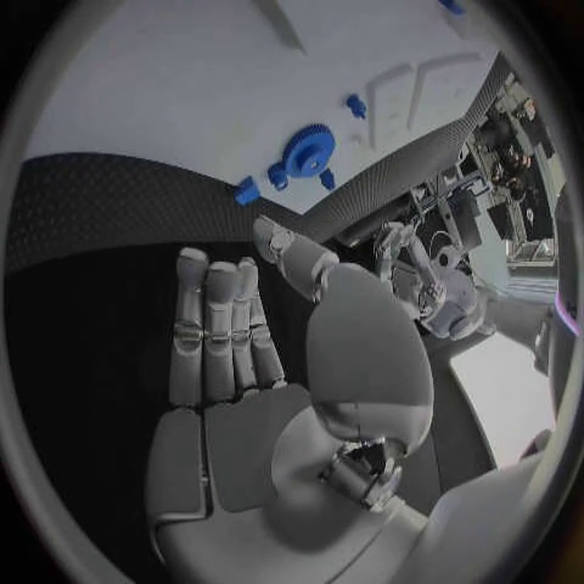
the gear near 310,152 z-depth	143 millimetres
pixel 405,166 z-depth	298 millimetres
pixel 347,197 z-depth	365 millimetres
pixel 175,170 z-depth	111 millimetres
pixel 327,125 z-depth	138 millimetres
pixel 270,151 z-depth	145 millimetres
